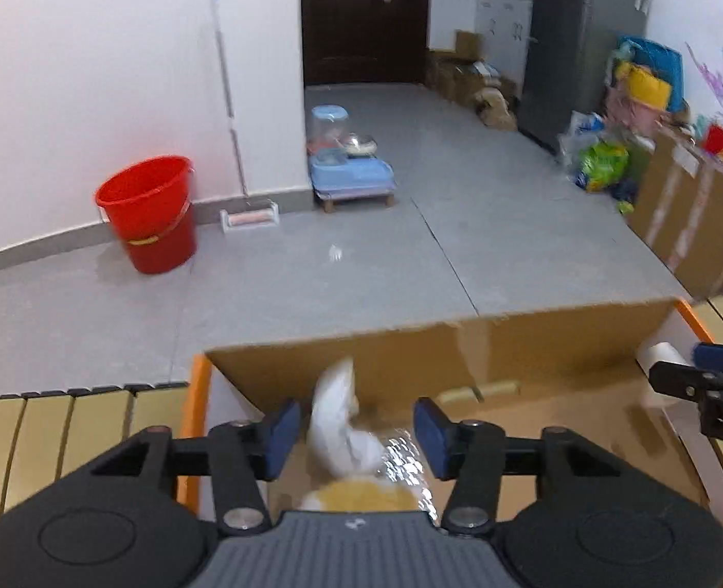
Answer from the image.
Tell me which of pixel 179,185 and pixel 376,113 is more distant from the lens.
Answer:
Pixel 376,113
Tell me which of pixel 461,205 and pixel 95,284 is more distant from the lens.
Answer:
Pixel 461,205
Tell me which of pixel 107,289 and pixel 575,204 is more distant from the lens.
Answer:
Pixel 575,204
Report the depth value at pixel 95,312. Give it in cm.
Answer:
100.2 cm
